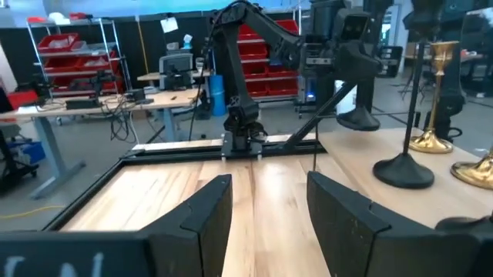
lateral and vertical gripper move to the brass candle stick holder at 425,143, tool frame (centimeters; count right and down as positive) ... (27, 8)
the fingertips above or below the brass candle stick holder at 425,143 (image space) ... below
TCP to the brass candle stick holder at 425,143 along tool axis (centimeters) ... 28
